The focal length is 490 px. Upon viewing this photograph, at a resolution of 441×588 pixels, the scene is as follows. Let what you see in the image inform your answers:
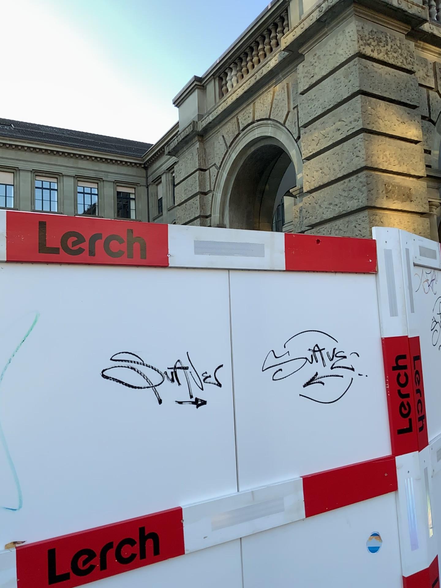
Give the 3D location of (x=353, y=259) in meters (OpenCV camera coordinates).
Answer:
(0.58, -0.12, 2.11)

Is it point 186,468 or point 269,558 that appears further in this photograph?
point 269,558

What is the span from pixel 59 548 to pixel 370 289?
1.55m

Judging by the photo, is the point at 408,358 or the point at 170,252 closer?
the point at 170,252

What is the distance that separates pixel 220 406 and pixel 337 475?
23.5 inches

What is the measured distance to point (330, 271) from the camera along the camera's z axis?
2041 millimetres

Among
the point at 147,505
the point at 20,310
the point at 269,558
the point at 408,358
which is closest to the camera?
the point at 20,310

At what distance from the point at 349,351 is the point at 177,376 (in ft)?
2.61

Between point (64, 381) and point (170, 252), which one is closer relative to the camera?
point (64, 381)

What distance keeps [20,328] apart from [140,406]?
45 centimetres

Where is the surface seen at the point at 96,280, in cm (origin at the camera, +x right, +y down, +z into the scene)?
(-39, -2, 156)

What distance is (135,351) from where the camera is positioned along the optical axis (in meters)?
1.61

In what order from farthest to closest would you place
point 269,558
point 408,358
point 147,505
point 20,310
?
point 408,358, point 269,558, point 147,505, point 20,310

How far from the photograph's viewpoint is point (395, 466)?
6.88 feet

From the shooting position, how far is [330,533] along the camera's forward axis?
75.2 inches

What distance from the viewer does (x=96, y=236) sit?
1554 mm

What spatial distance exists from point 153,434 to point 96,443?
0.62ft

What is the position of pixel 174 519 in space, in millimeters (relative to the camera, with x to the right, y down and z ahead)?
(-145, 748, 1580)

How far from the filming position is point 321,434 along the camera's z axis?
195cm

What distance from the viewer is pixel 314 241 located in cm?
200

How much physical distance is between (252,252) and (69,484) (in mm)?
997

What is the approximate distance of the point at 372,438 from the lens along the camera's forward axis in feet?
6.80

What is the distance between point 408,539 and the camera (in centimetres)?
210
